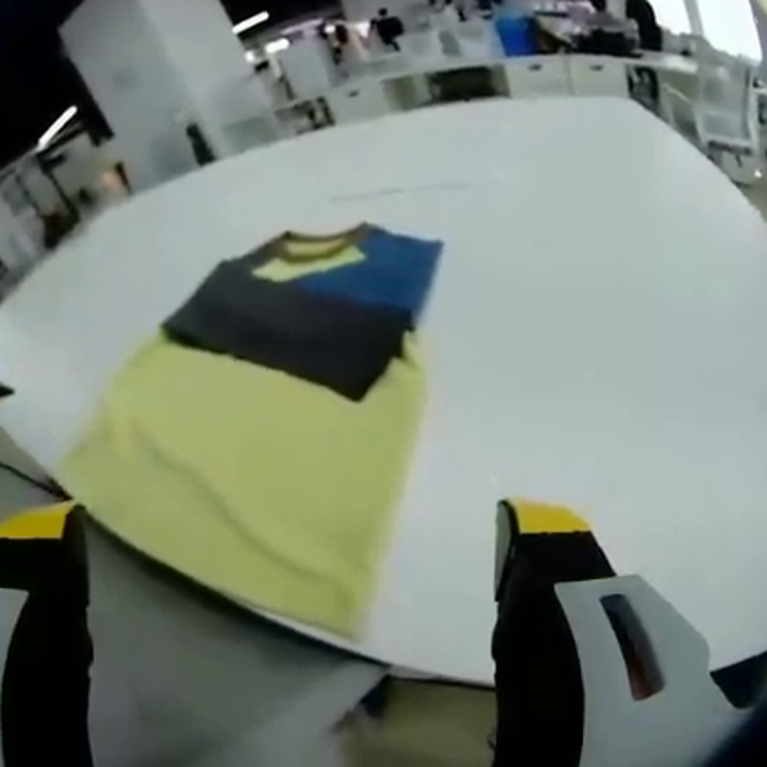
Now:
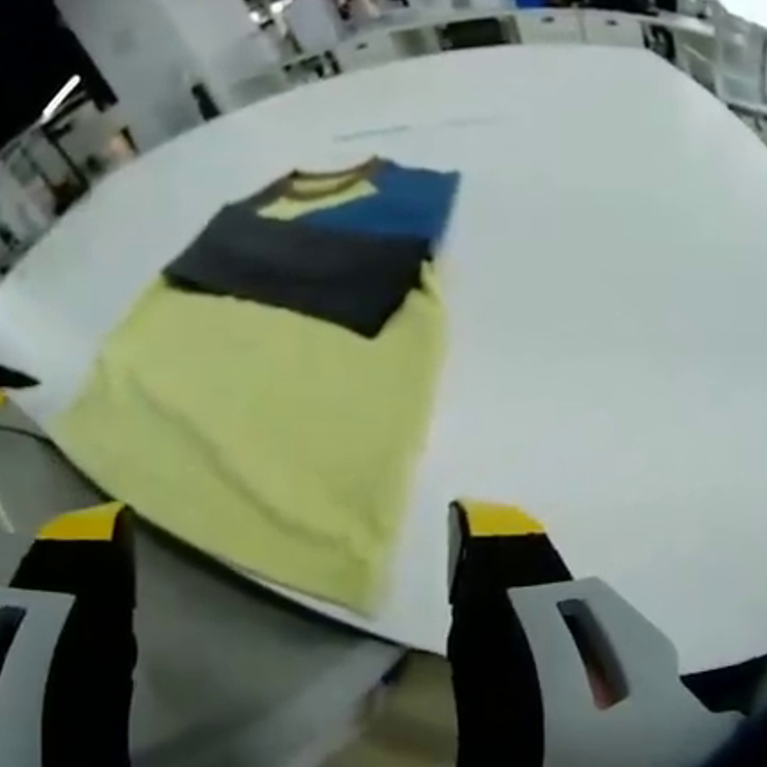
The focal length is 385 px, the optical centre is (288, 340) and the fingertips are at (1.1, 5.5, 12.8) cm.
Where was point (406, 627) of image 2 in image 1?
[390, 648]
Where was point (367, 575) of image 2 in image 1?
[353, 604]
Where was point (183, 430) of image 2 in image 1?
[186, 479]
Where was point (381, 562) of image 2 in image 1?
[366, 593]
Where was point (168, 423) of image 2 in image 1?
[172, 472]
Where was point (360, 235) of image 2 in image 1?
[348, 302]
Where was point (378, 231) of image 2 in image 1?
[365, 299]
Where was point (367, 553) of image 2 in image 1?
[352, 586]
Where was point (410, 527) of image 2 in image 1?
[391, 563]
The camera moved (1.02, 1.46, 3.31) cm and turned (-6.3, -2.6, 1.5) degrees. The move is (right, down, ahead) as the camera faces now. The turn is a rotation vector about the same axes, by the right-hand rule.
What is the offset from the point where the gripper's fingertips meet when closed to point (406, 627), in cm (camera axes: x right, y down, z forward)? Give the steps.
Same point in image 1: (390, 648)
Lens distortion: too large to triangulate
Depth: about 13.4 cm
Right of the camera: about 5.4 cm
Down from the camera: about 13.2 cm
From the fingertips = (right, down, depth) - fingertips = (5.4, 13.2, 13.4) - (1.1, 5.5, 12.8) = (4.3, 7.7, 0.6) cm
Would closing now pinch that exact spot? no
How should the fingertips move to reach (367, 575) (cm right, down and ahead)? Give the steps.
Same point in image 1: (353, 604)
Lens distortion: too large to triangulate
Depth: about 15.9 cm
Right of the camera: about 3.8 cm
Down from the camera: about 11.4 cm
From the fingertips = (right, down, depth) - fingertips = (3.8, 11.4, 15.9) - (1.1, 5.5, 12.8) = (2.7, 5.9, 3.1) cm
Would closing now pinch that exact spot? no
